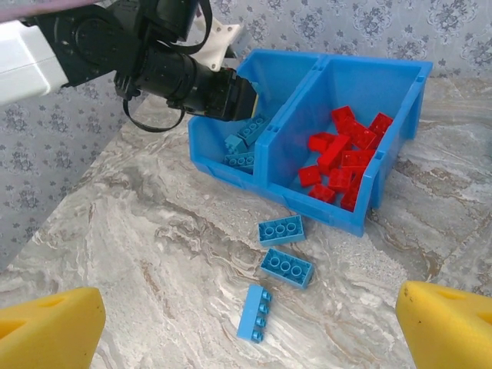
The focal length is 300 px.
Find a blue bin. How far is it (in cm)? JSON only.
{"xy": [327, 213], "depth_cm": 38.4}
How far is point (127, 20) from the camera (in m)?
0.286
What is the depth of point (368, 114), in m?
0.498
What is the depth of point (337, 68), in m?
0.472
